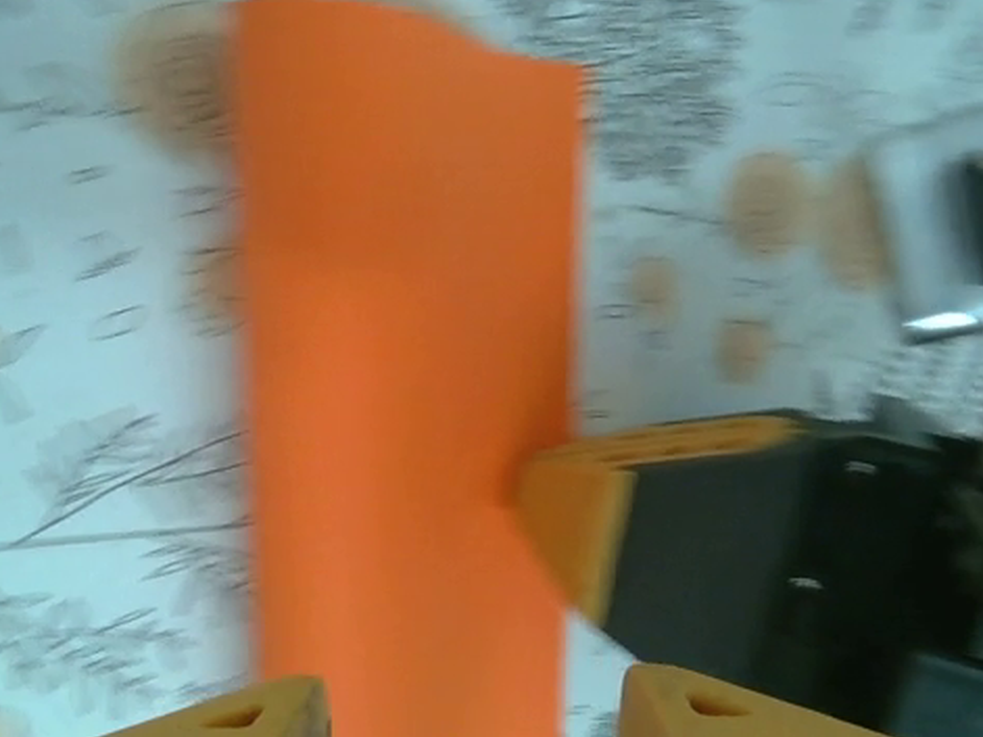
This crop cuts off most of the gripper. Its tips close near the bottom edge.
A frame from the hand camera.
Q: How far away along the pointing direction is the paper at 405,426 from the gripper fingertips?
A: 95 mm
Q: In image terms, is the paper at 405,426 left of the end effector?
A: Yes
